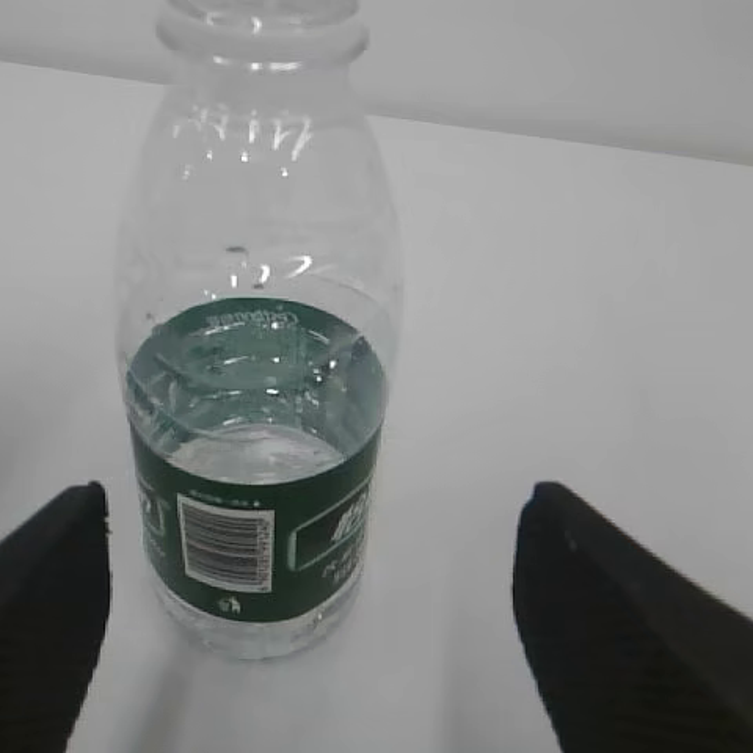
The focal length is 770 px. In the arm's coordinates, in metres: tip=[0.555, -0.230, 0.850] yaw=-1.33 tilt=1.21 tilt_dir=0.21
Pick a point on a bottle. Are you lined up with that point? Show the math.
Bottle: at (259, 270)
Where the gripper would land if it went straight down: (276, 730)
Error right in the picture ≈ -0.009 m
Error up in the picture ≈ 0.191 m
Picture right, in the arm's axes = (cos(yaw), sin(yaw)) = (cos(-1.33), sin(-1.33)) = (0.238, -0.971)
Picture up, in the arm's axes = (-sin(yaw), cos(yaw)) = (0.971, 0.238)
Move = error right * picture right + error up * picture up = -0.009 * (0.238, -0.971) + 0.191 * (0.971, 0.238) = (0.183, 0.054) m
New position = tip + move = (0.555, -0.230) + (0.183, 0.054) = (0.738, -0.176) m
Distance to move = sqrt(0.183^2 + 0.054^2) = 0.191 m
Lined up (within 0.02 m)? 0.191 >= 0.02, so no
